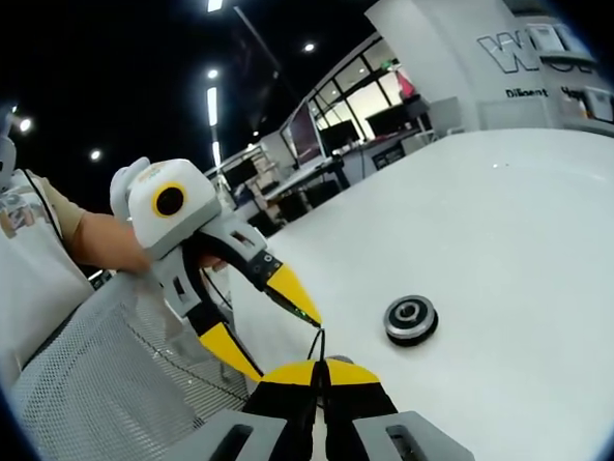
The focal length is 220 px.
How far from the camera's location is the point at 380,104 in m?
3.025

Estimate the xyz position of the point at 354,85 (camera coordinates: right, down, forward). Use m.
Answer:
(0.789, -2.598, 3.197)

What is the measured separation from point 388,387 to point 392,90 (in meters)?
3.635

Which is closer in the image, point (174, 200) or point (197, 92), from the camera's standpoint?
point (174, 200)

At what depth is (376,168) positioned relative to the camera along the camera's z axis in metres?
2.055

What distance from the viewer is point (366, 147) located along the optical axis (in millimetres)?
2058

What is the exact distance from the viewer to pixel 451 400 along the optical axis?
82 mm

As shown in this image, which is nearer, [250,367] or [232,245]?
[250,367]

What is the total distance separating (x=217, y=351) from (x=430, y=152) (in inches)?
33.03

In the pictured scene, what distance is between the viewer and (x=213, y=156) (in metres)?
4.433

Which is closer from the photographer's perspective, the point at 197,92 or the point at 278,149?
the point at 197,92

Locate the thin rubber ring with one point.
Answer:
[316,346]

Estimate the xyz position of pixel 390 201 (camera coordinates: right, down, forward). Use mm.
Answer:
(172, -62, 426)

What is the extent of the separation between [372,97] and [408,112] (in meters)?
1.447

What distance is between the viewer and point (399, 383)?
115 millimetres

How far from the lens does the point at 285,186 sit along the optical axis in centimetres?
69.3

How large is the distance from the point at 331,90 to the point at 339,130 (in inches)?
74.52

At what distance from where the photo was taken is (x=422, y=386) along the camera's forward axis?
0.103 metres
